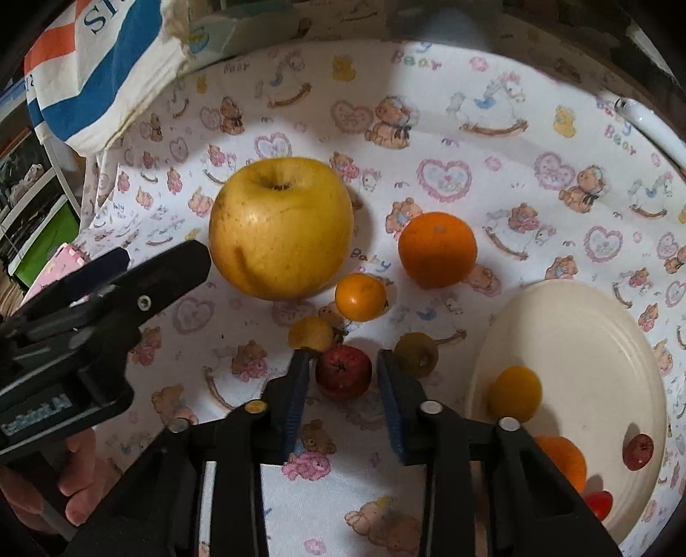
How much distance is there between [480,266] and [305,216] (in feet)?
0.433

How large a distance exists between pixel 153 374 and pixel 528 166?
272 mm

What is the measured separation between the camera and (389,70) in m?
0.110

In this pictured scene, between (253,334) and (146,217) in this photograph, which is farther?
(146,217)

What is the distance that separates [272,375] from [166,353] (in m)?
0.080

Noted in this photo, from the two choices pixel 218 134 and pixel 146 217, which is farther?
pixel 146 217

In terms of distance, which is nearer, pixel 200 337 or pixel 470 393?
pixel 470 393

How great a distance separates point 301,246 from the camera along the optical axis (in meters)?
0.125

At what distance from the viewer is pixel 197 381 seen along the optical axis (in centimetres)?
13.4

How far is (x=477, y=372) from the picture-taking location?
0.104 m

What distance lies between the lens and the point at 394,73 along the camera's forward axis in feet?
0.363

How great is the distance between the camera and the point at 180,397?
0.127m

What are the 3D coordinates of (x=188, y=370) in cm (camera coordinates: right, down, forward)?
(-9.6, 5.1, 13.8)

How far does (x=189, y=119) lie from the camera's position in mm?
183

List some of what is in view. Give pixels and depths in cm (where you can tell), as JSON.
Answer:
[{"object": "small red fruit", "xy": [343, 372], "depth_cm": 11.7}, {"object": "cream plate", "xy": [600, 343]}, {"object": "bear-print cloth", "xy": [472, 129], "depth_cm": 11.9}]

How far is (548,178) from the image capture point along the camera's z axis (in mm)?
115

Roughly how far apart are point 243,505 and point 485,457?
0.218 feet

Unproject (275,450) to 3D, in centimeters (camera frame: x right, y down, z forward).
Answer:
(-1.9, 4.6, 6.3)
